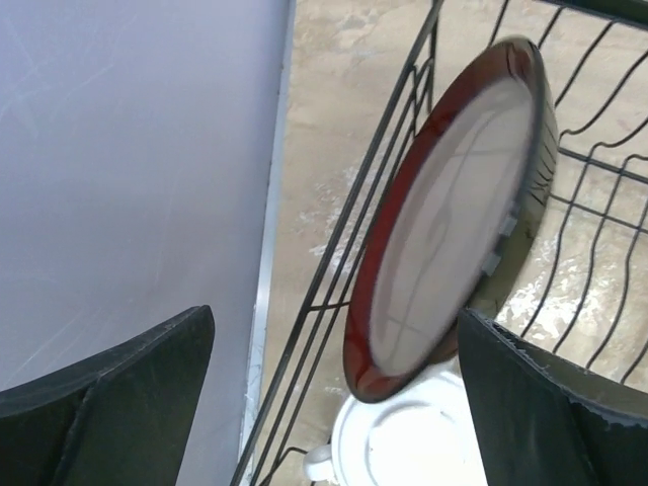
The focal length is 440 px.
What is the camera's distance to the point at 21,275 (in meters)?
0.163

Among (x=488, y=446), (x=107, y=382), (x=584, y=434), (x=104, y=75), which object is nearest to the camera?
(x=584, y=434)

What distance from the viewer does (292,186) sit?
375 mm

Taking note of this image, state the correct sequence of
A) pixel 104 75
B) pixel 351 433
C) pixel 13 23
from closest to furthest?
pixel 13 23 → pixel 104 75 → pixel 351 433

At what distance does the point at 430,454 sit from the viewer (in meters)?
0.269

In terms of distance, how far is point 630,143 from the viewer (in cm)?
33.7

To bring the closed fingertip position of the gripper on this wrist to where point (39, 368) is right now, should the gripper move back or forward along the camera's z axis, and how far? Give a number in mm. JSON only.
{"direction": "forward", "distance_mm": 27}

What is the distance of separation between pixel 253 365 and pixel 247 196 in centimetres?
13.9

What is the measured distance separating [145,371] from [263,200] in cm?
28.6

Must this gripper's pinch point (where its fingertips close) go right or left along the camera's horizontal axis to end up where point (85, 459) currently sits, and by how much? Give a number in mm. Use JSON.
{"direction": "left", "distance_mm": 47}

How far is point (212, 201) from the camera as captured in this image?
305 mm

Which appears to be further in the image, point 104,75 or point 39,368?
point 104,75

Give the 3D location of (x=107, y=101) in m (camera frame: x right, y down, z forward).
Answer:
(-0.095, -0.062, 0.199)

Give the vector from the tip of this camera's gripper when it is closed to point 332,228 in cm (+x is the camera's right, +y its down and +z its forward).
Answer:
(0.4, -3.7, 21.6)

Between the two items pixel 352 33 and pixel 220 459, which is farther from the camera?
pixel 352 33

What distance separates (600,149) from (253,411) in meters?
0.358

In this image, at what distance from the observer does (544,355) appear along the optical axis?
9.6 centimetres

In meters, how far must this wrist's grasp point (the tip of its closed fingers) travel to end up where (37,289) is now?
0.114

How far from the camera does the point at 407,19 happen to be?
1.232 ft

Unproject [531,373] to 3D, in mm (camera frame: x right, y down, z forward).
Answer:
(42, 27, 86)

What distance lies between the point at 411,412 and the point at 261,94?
0.898 ft

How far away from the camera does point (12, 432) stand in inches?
2.56

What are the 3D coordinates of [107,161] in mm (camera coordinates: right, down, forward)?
(-97, -37, 203)

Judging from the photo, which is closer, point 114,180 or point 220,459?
point 114,180

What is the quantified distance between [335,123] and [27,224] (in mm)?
259

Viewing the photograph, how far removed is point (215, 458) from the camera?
0.331m

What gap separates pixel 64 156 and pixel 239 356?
22.4 cm
